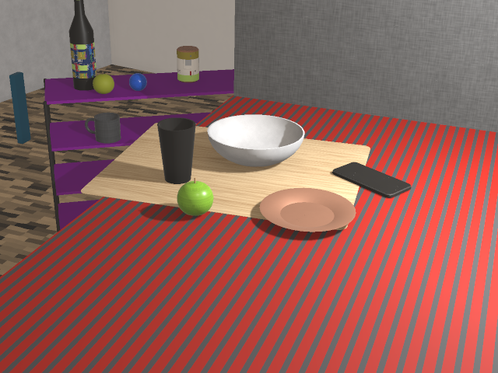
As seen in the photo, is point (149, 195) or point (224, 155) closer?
point (149, 195)

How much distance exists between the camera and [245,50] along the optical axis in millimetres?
1826

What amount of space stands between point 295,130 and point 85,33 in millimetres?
1033

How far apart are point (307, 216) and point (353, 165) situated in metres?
0.24

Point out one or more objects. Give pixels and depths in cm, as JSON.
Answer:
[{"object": "phone", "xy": [372, 179], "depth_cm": 137.5}, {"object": "cup", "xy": [177, 148], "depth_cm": 132.0}]

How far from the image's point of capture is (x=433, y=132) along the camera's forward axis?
1636 millimetres

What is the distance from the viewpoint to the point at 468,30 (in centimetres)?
161.5

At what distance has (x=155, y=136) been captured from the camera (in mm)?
1578

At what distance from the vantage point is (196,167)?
143.1 centimetres

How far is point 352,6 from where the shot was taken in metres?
1.69

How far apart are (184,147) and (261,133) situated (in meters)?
0.26

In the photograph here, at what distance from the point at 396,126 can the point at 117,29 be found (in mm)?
3986

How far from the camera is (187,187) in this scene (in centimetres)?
121.9

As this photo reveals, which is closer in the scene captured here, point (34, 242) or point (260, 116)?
point (260, 116)

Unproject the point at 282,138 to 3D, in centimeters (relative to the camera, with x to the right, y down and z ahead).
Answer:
(7.0, -10.1, 151.7)

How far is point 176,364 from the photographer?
0.89 metres

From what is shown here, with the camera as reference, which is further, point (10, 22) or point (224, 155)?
point (10, 22)

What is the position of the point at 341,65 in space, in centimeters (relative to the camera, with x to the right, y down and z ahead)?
(22.5, -29.5, 175.2)
